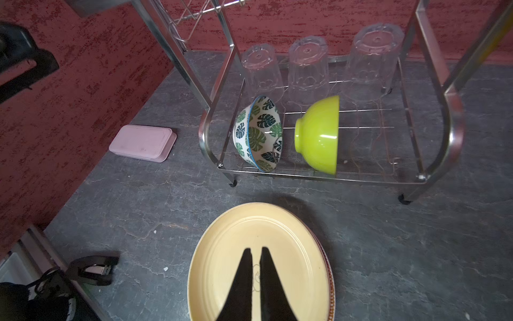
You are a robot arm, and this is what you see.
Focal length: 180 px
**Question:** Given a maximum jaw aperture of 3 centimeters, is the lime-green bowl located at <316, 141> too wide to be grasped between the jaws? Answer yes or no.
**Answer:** yes

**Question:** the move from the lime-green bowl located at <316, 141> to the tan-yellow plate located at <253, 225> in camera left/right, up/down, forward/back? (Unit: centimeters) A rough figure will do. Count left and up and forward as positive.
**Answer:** (9, -13, 5)

